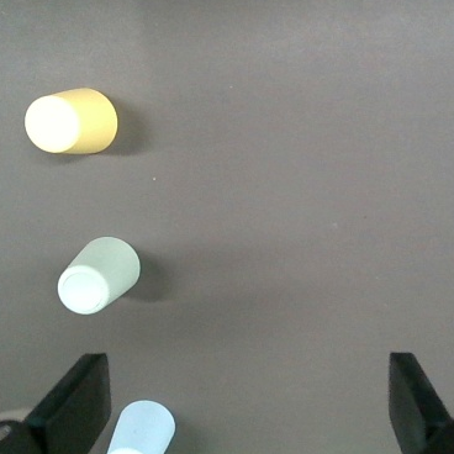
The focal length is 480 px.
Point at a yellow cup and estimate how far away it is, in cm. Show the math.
Position in the image: (72, 122)
Opposite edges: (25, 121), (116, 121)
Size in pixels = 116 − 25 = 91 px
Real size ≈ 9.9 cm
Depth = focal length × real size ÷ size in pixels = 480 × 9.9 ÷ 91 = 52.2 cm
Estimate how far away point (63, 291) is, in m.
0.52
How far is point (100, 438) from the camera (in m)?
0.65
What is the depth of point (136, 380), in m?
0.63
